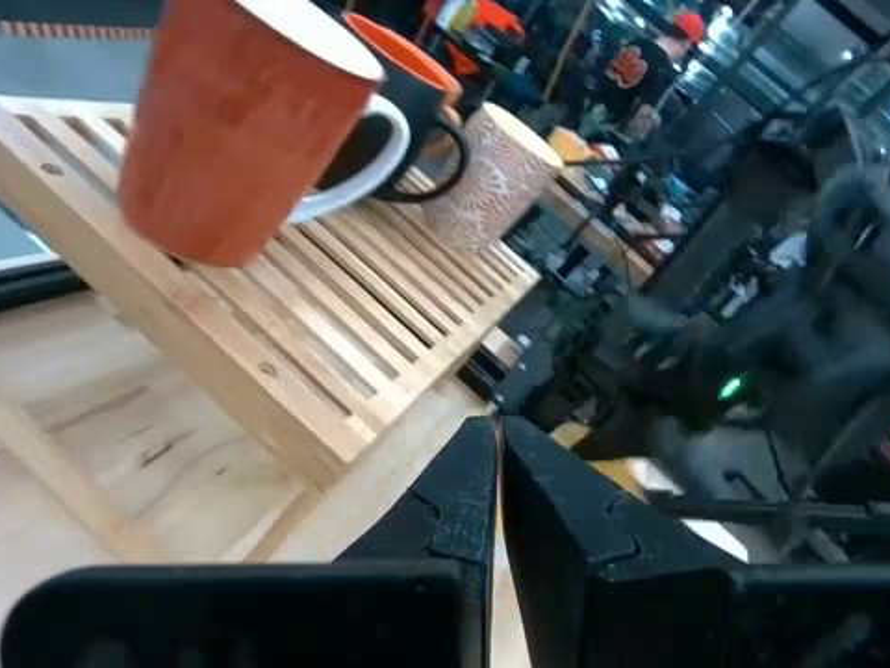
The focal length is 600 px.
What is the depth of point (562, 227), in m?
2.075
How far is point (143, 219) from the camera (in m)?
0.282
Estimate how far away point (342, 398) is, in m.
0.295
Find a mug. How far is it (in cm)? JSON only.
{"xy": [264, 77], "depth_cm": 23.8}
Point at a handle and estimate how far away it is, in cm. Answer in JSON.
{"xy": [334, 197], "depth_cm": 33.4}
